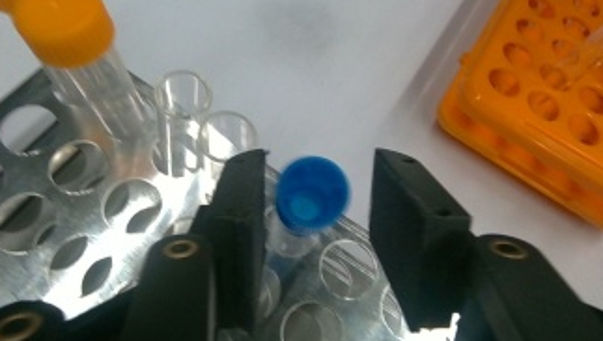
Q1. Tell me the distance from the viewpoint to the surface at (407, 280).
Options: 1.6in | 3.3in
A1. 3.3in

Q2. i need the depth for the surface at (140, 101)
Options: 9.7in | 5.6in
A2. 5.6in

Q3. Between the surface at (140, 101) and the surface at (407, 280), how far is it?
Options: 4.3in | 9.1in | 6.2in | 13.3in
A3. 4.3in

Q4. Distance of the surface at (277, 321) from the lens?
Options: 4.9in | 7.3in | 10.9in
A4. 4.9in

